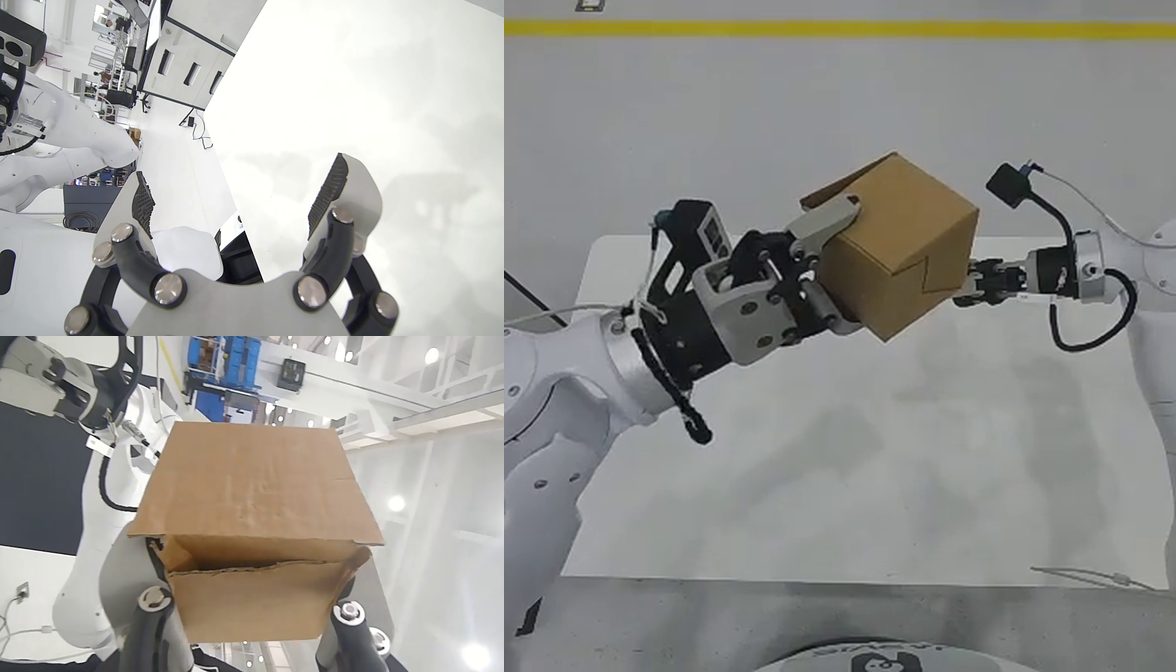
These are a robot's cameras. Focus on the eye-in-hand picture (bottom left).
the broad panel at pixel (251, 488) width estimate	3 in
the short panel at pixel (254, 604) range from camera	5 in
